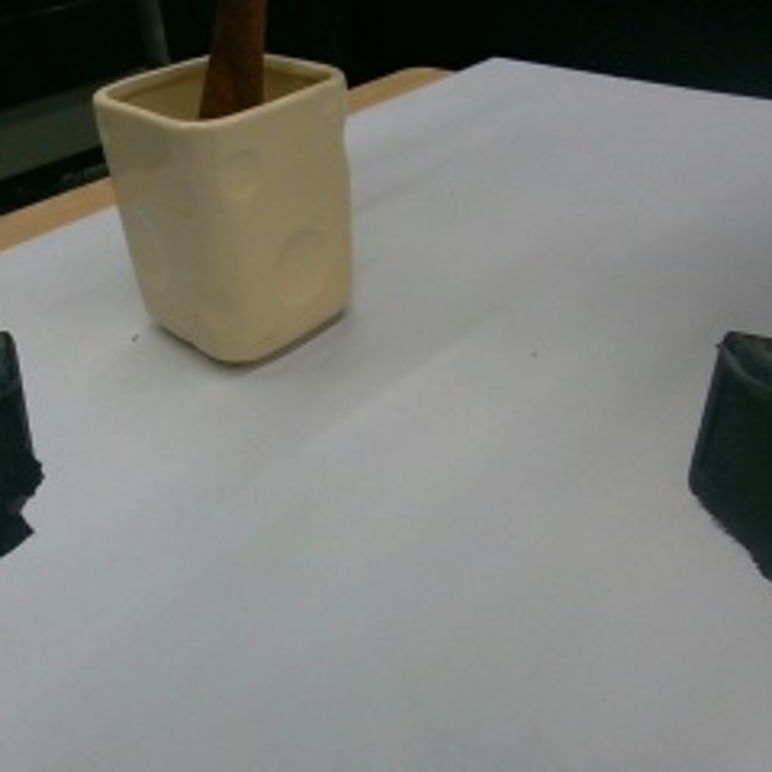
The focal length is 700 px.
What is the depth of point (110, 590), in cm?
22.4
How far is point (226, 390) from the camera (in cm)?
30.2
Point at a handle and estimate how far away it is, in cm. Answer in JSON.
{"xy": [236, 53], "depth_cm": 26.8}
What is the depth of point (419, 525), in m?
0.237
